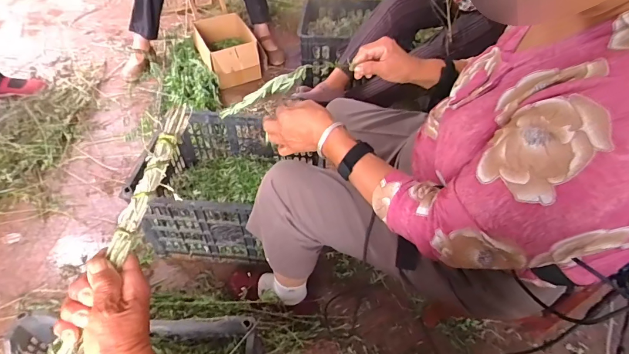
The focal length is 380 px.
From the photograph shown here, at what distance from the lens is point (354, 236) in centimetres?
66.6

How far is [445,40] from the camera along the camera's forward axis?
4.561 feet

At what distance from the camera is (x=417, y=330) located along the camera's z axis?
3.363ft

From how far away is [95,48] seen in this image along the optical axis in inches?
84.97

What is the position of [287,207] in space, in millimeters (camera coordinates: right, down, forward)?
(-49, 55, 687)

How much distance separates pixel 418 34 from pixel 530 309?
2.004 meters

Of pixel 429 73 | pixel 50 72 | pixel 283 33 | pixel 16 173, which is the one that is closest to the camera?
pixel 429 73

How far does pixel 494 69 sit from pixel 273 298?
0.721 meters

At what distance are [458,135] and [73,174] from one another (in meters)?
1.426

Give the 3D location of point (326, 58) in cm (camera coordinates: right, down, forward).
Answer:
(5.5, -54.2, 171.8)

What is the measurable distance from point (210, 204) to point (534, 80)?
734 millimetres

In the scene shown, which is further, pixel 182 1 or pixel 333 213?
pixel 182 1

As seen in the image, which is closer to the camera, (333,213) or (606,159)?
(606,159)

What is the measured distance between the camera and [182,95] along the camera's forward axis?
5.705 ft

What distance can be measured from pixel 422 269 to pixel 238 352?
0.520 metres

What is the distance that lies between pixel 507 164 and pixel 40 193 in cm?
151.1

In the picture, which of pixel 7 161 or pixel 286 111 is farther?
pixel 7 161

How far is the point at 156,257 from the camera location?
1138 millimetres

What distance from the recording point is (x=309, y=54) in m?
1.675

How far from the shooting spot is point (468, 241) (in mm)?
451

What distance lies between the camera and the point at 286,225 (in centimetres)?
70.3

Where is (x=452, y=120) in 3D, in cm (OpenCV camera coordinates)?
(19.2, -7.9, 52.6)

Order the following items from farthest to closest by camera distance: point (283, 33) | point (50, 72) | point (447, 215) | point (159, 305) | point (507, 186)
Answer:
point (283, 33) > point (50, 72) > point (159, 305) > point (447, 215) > point (507, 186)
